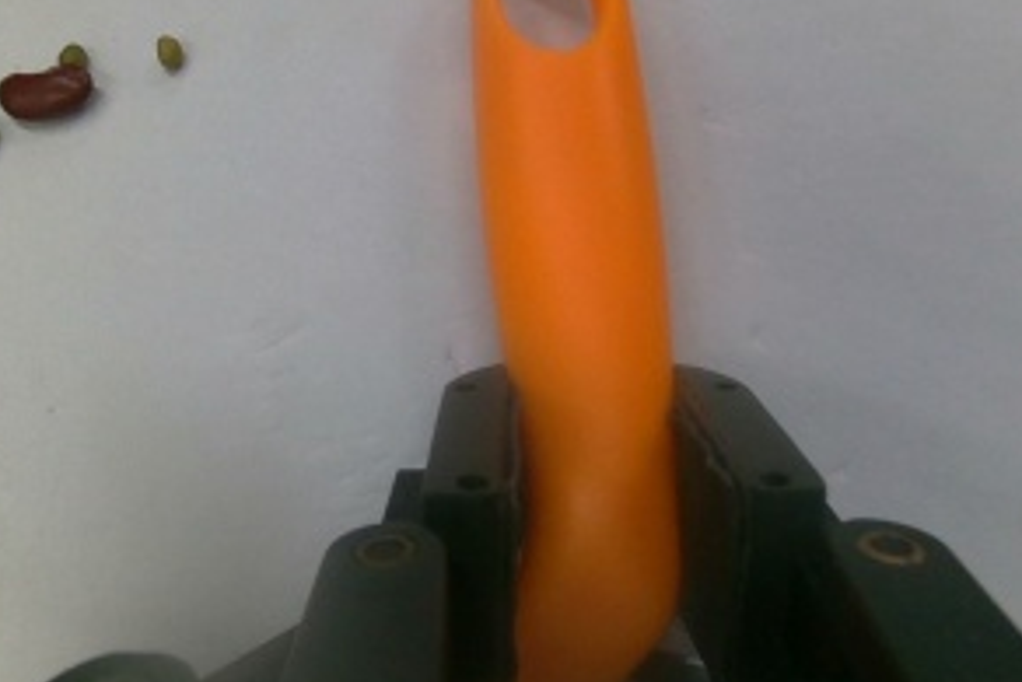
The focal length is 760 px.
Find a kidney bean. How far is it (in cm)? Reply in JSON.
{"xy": [43, 96], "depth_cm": 12.2}
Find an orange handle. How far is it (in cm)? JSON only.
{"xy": [561, 99], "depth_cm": 8.9}
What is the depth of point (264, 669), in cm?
6.5
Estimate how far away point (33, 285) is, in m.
0.118
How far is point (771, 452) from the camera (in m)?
0.074
